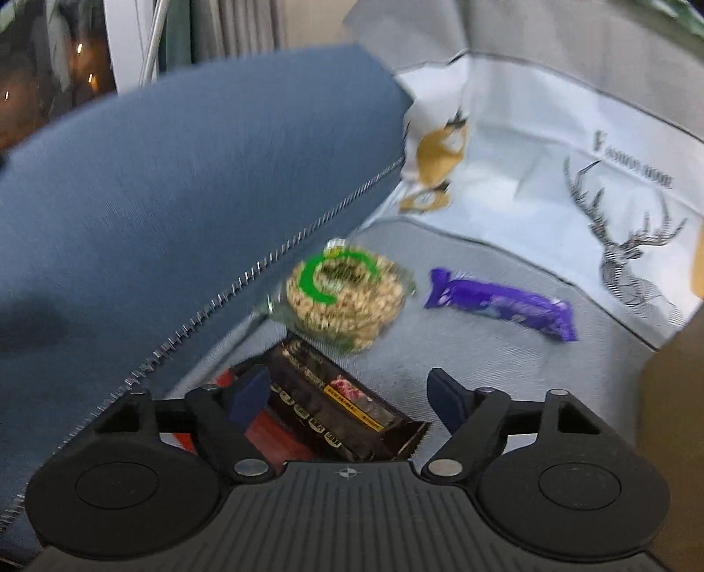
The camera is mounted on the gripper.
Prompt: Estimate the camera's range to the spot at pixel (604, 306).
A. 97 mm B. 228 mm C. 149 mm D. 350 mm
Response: B

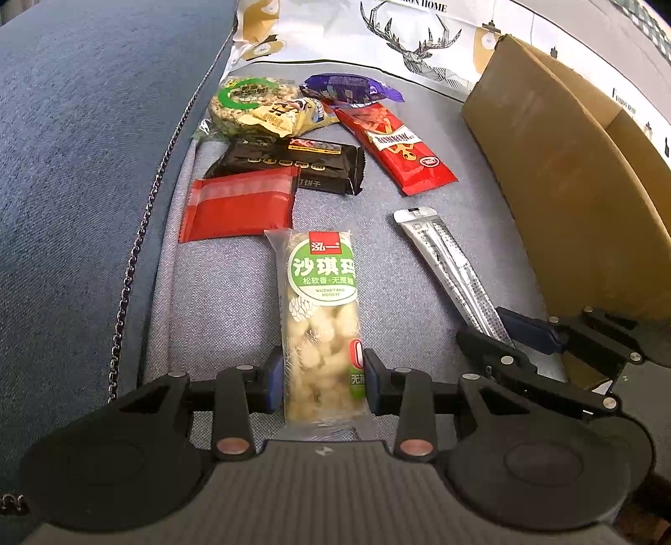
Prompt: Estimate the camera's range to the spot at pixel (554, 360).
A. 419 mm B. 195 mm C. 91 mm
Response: B

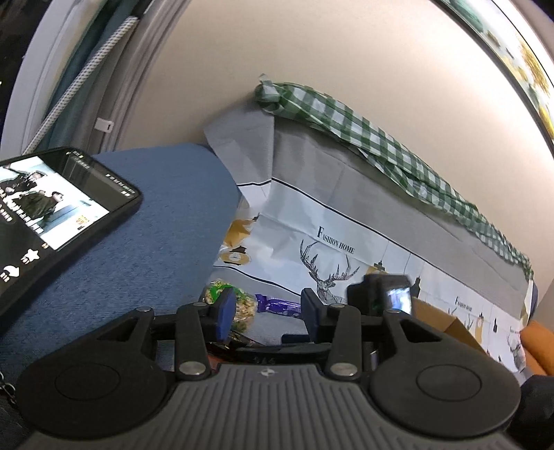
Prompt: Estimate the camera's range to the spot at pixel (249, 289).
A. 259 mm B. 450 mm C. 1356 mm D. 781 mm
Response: B

